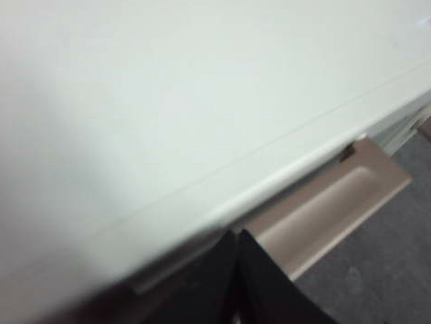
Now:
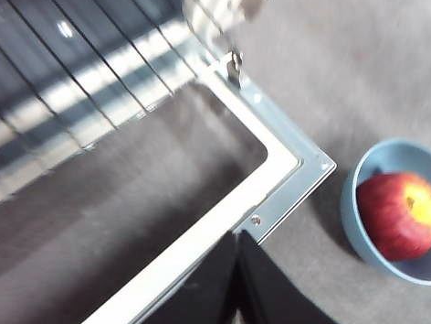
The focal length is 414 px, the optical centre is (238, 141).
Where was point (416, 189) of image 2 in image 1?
out of view
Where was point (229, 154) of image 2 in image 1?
out of view
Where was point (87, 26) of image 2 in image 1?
hidden
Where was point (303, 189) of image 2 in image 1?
out of view
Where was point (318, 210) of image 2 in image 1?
out of view
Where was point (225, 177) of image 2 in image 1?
out of view
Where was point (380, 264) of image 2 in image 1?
out of view
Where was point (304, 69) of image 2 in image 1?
[414, 240]
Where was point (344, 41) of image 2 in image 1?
out of view
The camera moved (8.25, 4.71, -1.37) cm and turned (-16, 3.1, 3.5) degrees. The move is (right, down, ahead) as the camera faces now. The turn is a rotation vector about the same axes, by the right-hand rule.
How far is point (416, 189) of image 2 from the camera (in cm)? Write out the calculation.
In image 1: out of view, so can't triangulate
Depth by eye ≈ 34.4 cm
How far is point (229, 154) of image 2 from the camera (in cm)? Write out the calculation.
In image 1: out of view, so can't triangulate
Depth by eye ≈ 37.8 cm
